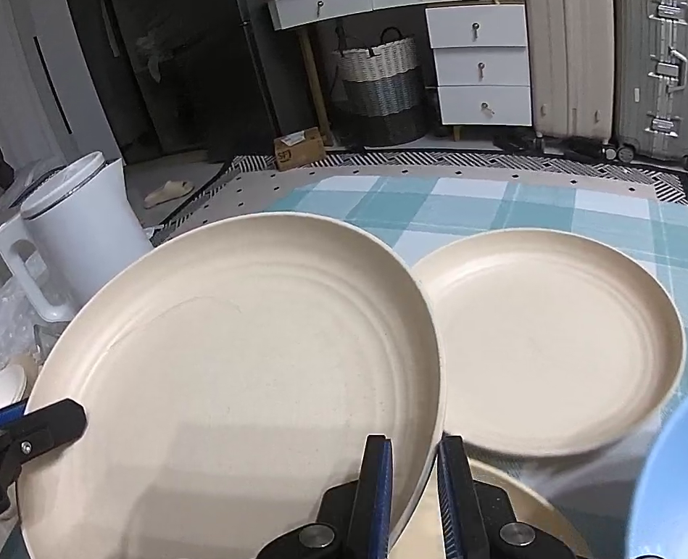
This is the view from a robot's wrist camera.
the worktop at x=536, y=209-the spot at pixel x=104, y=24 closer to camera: The worktop at x=536, y=209
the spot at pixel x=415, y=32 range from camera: 1.623 m
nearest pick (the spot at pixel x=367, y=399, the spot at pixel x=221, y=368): The spot at pixel x=367, y=399
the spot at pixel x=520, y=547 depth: 0.063 m
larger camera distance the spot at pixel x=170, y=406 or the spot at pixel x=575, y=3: The spot at pixel x=575, y=3
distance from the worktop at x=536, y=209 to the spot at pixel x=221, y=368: 0.325 m
